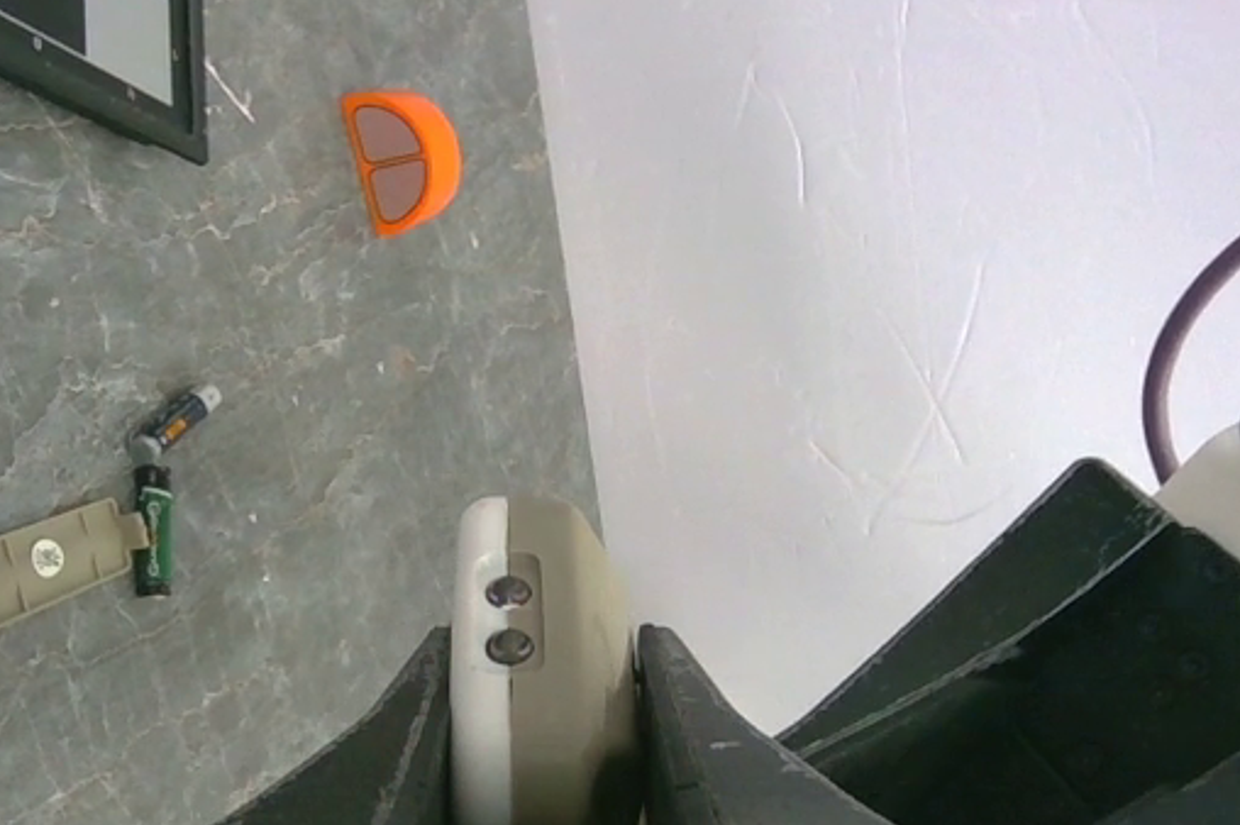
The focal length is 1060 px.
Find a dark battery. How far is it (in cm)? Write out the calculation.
Position in the image: (152, 479)
Endpoints: (152, 597), (155, 465)
Size in pixels = sqrt((155 - 152)^2 + (597 - 465)^2) = 132 px
True size ≈ 4.3 cm
Distance = focal length * true size / size in pixels = 1060 * 4.3 / 132 = 34.5 cm
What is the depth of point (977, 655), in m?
0.194
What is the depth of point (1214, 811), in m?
0.166
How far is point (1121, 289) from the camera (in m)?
0.667
